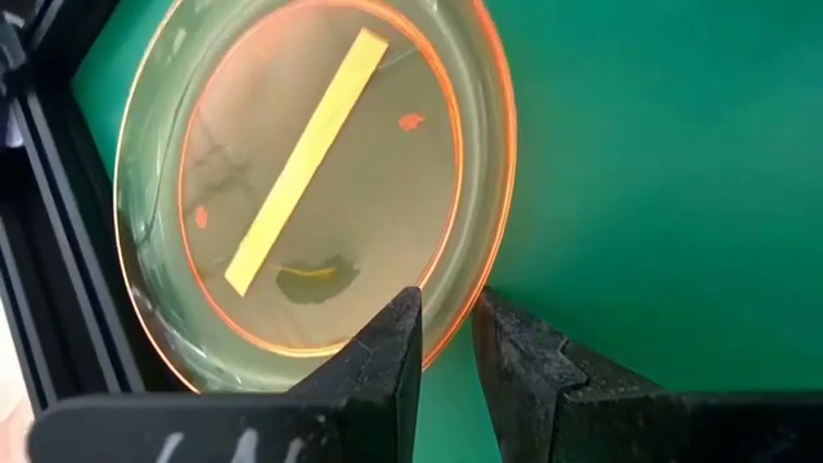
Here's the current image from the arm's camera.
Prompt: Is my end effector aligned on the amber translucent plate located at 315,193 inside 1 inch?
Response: no

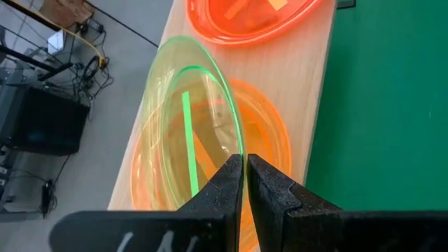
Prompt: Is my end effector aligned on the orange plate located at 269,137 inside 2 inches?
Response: yes

